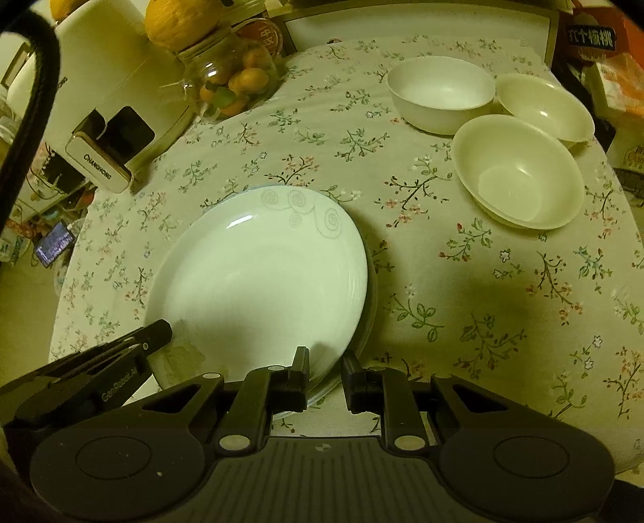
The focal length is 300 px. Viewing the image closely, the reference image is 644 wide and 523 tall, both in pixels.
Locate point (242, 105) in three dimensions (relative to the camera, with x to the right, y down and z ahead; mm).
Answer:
(-111, -237, 337)

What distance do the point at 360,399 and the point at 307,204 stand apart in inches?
5.33

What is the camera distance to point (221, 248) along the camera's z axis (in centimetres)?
21.1

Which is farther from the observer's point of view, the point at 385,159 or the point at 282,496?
the point at 385,159

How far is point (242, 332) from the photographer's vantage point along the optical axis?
18.6cm

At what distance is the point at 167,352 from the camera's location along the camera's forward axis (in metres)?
0.179

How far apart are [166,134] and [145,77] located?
10.1 cm

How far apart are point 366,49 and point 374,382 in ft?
1.549

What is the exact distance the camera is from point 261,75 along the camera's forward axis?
12.60 inches

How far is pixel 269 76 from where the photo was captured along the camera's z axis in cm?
33.2

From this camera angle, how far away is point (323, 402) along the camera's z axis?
19.8 cm

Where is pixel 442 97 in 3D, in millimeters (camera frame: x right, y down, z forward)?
(132, -208, 268)

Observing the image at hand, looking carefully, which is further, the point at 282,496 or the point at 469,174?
the point at 469,174

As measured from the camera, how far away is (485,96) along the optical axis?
221 millimetres

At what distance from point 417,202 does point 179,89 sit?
337mm

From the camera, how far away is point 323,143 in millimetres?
289

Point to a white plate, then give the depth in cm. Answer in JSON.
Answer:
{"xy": [261, 273], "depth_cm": 19.8}

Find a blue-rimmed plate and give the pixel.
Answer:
(371,293)

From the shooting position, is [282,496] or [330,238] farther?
[330,238]
